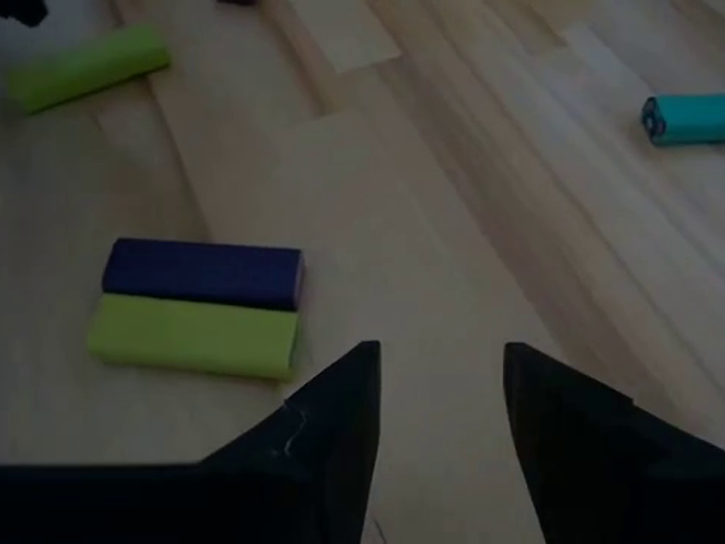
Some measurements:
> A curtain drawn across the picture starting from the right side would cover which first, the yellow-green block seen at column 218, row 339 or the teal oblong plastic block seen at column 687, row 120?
The teal oblong plastic block
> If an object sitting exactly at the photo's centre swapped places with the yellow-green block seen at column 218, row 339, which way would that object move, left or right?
Left
